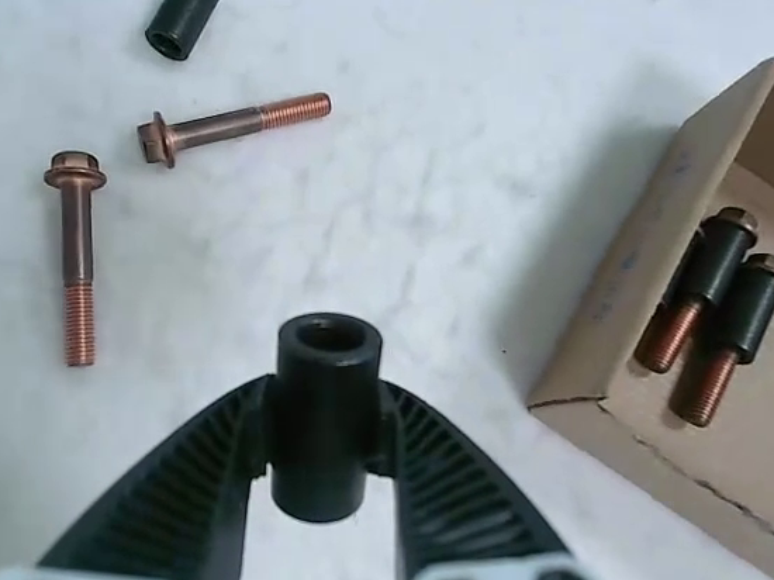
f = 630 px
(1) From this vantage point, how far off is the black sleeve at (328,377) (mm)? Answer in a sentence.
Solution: The black sleeve at (328,377) sits 114 mm from the camera.
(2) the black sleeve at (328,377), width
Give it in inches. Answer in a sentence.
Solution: To fit around the black sleeve at (328,377), the fingers should spread 0.9 in.
